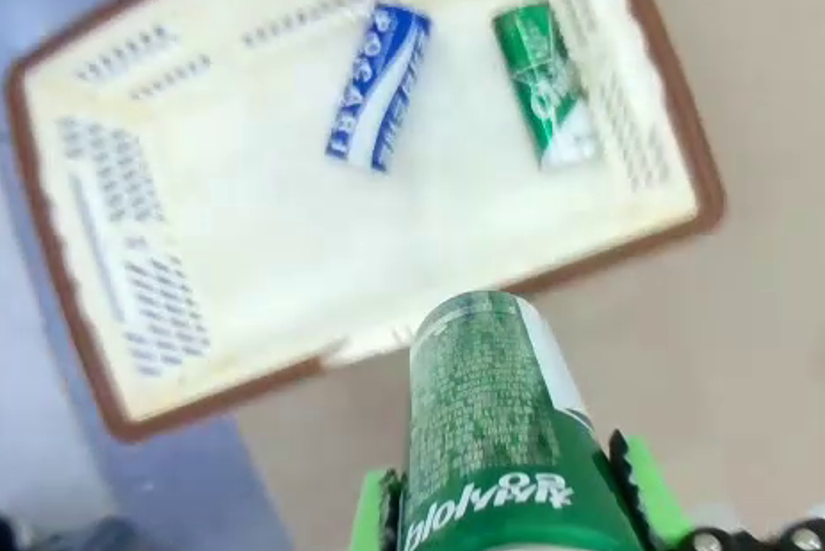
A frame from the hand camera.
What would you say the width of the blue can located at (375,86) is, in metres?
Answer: To fit around the blue can located at (375,86), the fingers should spread 0.047 m.
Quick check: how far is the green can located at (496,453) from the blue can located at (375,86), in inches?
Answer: Measured point to point, the green can located at (496,453) and the blue can located at (375,86) are 15.8 in apart.
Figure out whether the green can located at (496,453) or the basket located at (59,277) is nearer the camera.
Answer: Checking the basket located at (59,277) against the green can located at (496,453), the one with less depth is the green can.
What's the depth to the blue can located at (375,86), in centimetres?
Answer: Seen from the camera, the blue can located at (375,86) lies at a depth of 46.8 cm.
